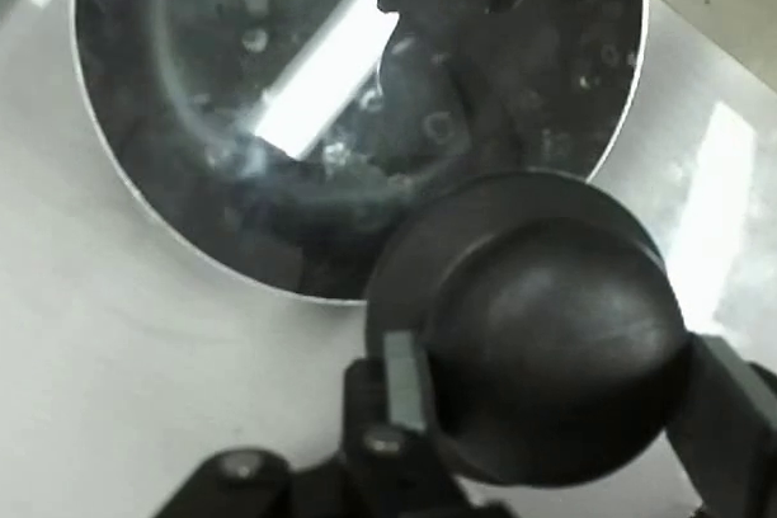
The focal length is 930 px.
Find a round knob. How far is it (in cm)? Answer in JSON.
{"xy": [569, 338], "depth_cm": 15.2}
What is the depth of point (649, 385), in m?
0.15
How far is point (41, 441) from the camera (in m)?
0.55
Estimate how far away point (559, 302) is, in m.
0.15
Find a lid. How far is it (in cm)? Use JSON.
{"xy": [149, 378], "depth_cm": 54.5}
